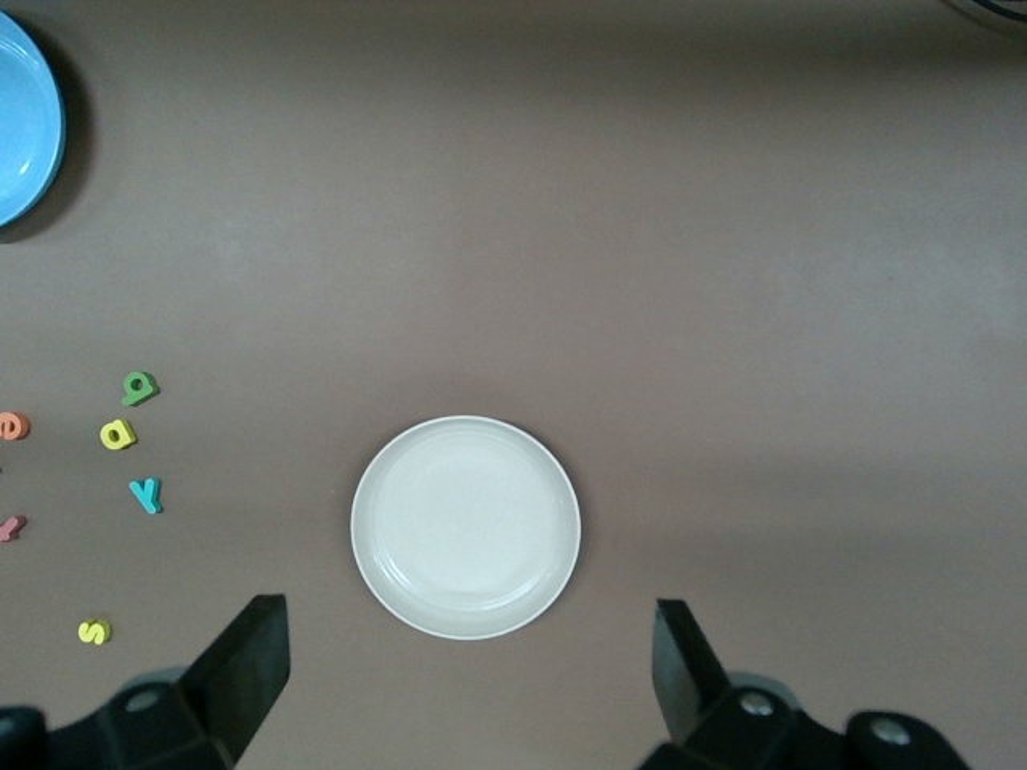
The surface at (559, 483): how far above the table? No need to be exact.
17 mm
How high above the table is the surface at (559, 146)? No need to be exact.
0 mm
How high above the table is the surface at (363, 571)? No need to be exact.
23 mm
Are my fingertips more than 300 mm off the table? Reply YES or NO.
YES
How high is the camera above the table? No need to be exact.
543 mm
